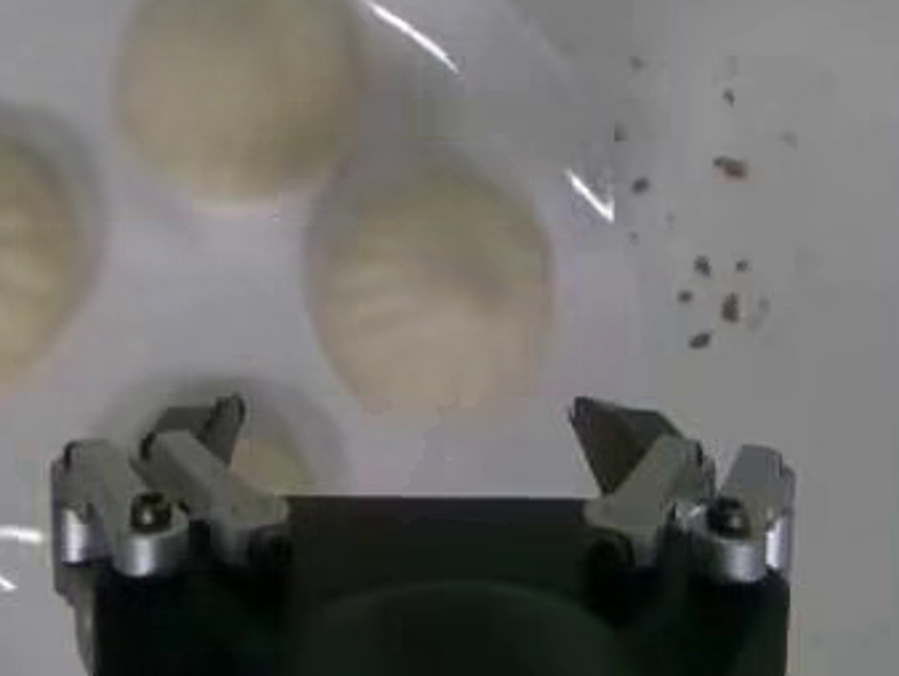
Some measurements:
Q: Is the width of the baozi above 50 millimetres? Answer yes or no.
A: Yes
